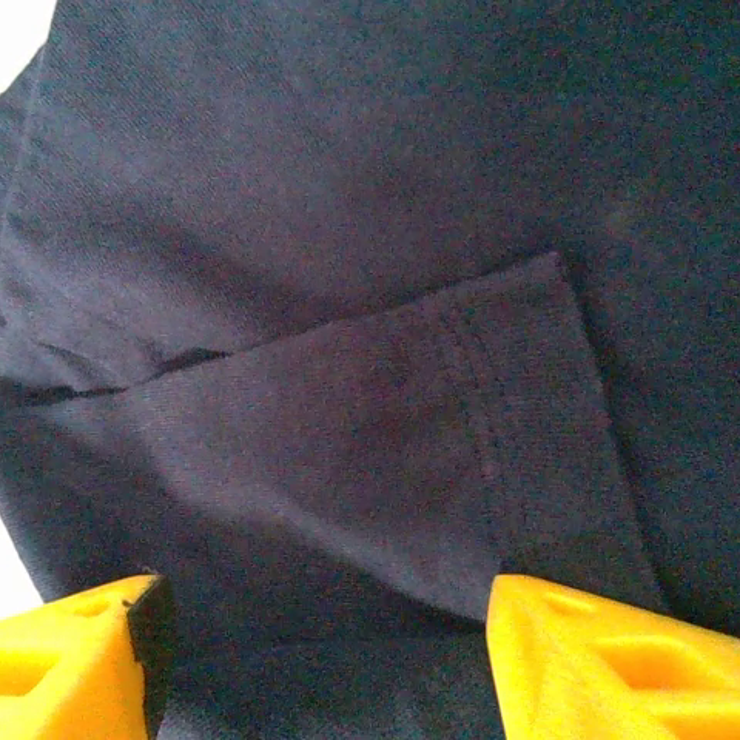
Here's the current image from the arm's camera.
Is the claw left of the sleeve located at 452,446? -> yep
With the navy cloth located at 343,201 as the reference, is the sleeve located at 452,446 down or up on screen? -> down
